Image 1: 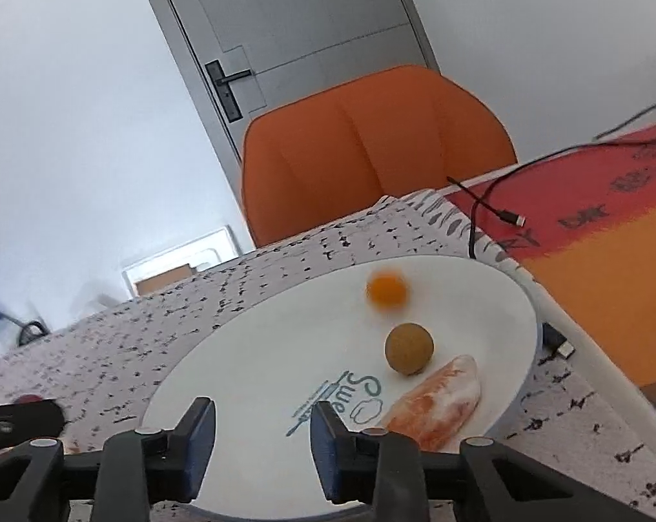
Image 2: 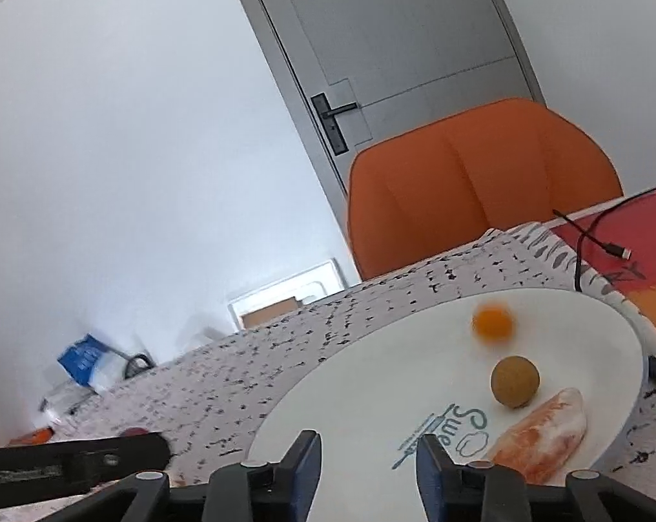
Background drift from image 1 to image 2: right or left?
right
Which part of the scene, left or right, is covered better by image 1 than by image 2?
right
